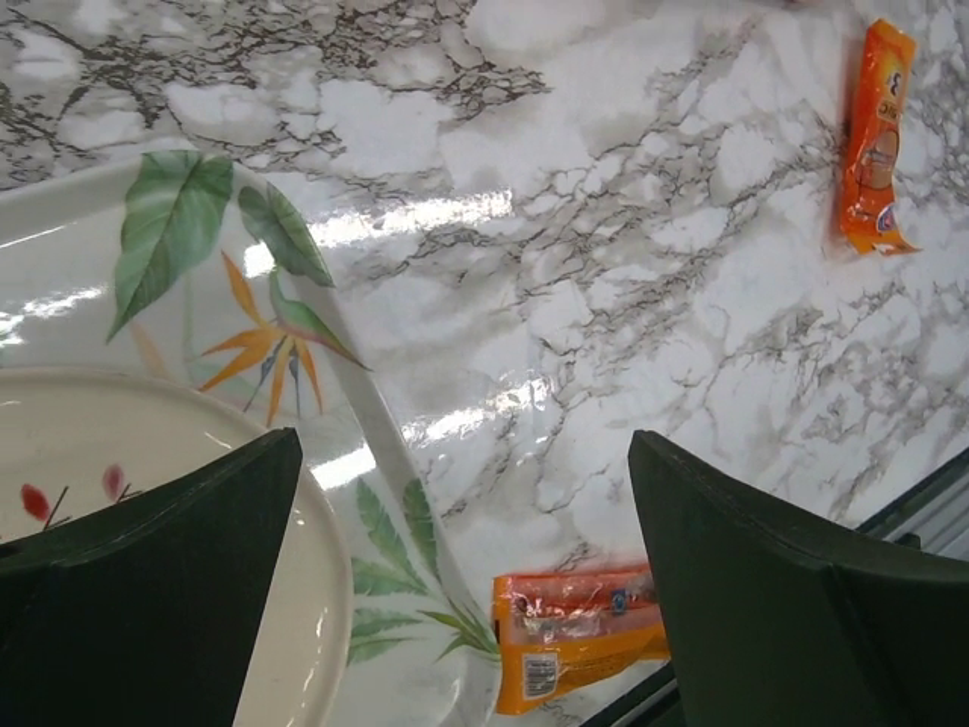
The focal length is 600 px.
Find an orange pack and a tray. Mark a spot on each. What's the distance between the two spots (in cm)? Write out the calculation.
Orange pack: at (570, 629), depth ≈ 32.6 cm
Tray: at (170, 265), depth ≈ 22.2 cm
Offset across the image ≈ 24.6 cm
Depth offset = 32.6 - 22.2 = 10.4 cm
Straight-line distance = sqrt(offset across the image^2 + depth offset^2) = sqrt(24.6^2 + 10.4^2) = 26.7 cm
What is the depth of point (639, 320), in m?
0.365
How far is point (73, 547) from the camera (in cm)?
7.7
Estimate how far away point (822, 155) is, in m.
0.458
